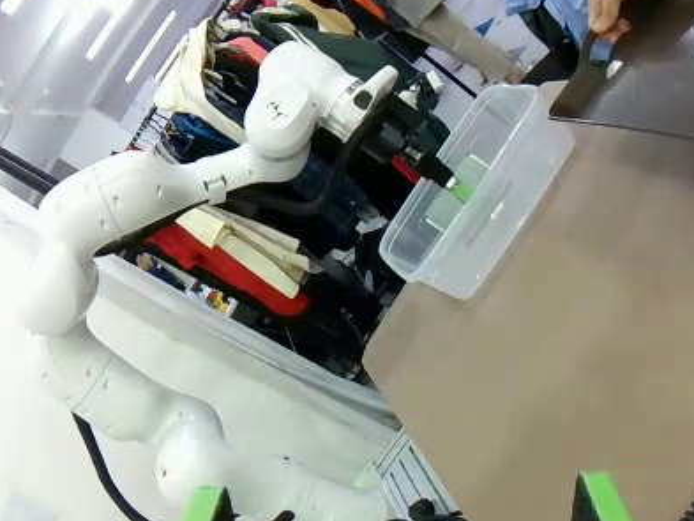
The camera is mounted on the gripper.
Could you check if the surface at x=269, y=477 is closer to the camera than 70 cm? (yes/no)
No
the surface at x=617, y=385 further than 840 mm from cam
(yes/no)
No
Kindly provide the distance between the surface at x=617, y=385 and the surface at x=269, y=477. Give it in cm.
59.0
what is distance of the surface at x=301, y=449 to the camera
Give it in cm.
209.6
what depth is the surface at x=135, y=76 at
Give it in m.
6.602
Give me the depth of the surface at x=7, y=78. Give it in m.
3.452
